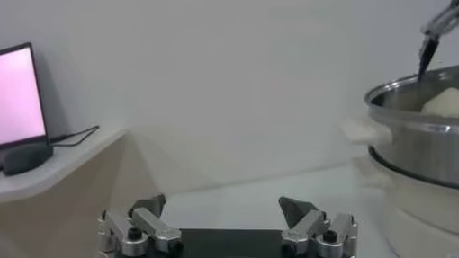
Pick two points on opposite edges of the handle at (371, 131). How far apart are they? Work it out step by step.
Physical span ≈ 6.2 cm
Opposite edges: (340, 128), (392, 133)
Span in the image = sqrt((392 - 340)^2 + (133 - 128)^2) = 52 px
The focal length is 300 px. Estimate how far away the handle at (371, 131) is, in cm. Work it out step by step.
Depth = focal length * physical span / span in the image = 300 * 6.2 / 52 = 35.8 cm
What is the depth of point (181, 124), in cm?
72.6
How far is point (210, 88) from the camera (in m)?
0.696
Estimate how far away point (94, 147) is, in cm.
59.0
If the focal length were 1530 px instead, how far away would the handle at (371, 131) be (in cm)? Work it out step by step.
Depth = focal length * physical span / span in the image = 1530 * 6.2 / 52 = 182.4 cm
